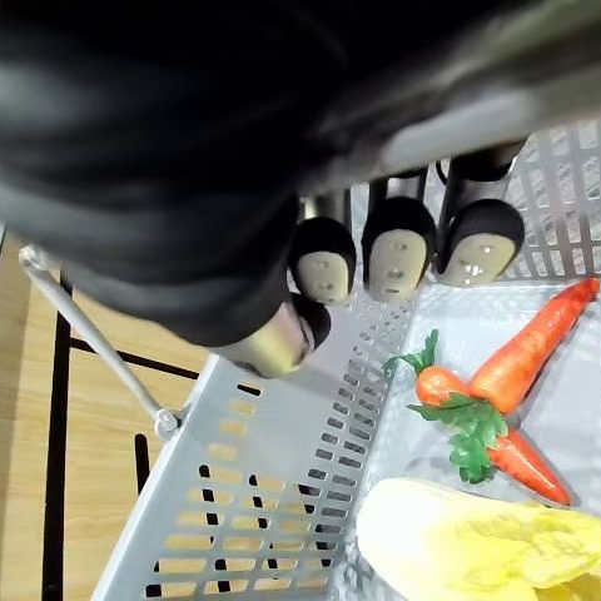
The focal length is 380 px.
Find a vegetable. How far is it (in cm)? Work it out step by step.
Pixel: (505, 378)
Edge pixels: (488, 400), (584, 279)
Span in the image = √((584 - 488)² + (400 - 279)²) = 154 px
Real span ≈ 12.0 cm
Distance = focal length × real span / span in the image = 380 × 12.0 / 154 = 29.6 cm
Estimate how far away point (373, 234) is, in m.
0.094
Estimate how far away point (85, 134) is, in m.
0.045
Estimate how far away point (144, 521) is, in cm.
19.3
